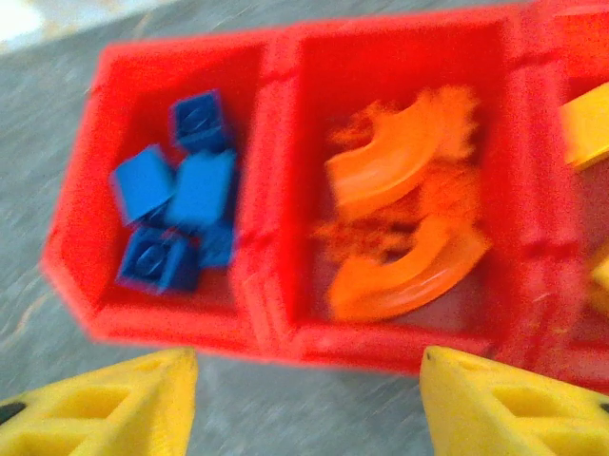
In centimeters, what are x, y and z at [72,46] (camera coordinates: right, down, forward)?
(-23.2, -17.6, 36.2)

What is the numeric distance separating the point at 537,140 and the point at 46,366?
33.8 cm

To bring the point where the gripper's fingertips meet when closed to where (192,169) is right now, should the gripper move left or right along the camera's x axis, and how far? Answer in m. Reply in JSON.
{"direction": "left", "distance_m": 0.068}

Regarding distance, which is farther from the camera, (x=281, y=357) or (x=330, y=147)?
(x=330, y=147)

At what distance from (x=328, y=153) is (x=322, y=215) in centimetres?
4.4

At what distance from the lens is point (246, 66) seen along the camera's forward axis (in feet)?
0.728

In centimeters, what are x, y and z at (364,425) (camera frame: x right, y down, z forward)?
(3.2, 11.4, 21.1)

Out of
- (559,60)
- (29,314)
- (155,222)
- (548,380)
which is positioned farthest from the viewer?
(29,314)

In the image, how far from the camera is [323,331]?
0.186 m

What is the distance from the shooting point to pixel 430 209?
198mm

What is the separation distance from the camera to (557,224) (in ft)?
0.472

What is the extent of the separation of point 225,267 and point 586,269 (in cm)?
20.5

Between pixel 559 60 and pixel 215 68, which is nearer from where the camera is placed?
pixel 559 60

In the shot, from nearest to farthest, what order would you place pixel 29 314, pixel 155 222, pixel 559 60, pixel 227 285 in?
pixel 559 60 < pixel 155 222 < pixel 227 285 < pixel 29 314

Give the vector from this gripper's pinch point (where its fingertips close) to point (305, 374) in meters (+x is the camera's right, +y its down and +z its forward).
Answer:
(-0.002, 0.056, 0.132)

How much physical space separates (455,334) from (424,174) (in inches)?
3.30

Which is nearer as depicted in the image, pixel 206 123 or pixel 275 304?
pixel 275 304

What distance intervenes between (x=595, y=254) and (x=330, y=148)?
6.45 inches

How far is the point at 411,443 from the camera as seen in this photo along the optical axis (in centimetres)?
20.3

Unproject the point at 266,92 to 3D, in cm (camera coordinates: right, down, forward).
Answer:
(-2.2, -6.9, 19.4)

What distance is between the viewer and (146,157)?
226 millimetres

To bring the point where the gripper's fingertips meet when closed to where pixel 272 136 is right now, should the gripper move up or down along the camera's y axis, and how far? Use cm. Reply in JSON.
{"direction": "up", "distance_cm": 7.9}

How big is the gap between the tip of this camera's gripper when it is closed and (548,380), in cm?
5.1

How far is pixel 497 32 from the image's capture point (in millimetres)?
179

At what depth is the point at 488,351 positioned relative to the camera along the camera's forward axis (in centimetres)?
16.9

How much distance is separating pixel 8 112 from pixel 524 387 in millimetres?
458

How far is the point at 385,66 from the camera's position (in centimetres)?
21.0
